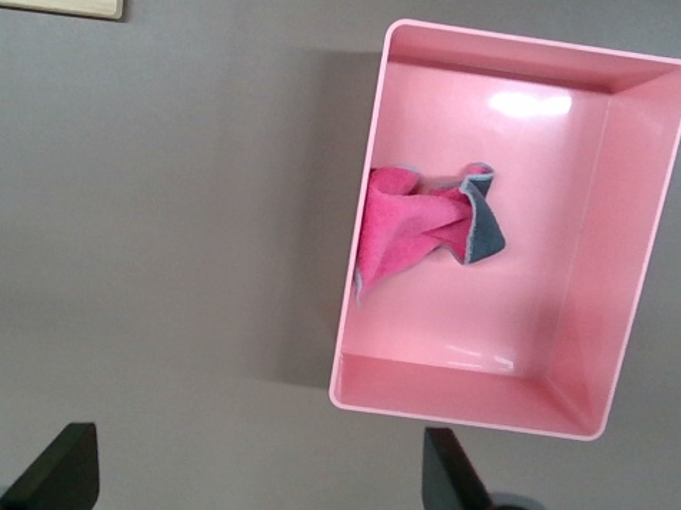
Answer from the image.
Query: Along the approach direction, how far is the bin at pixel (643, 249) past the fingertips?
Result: 0.290 metres.
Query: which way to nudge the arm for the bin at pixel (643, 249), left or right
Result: Right.
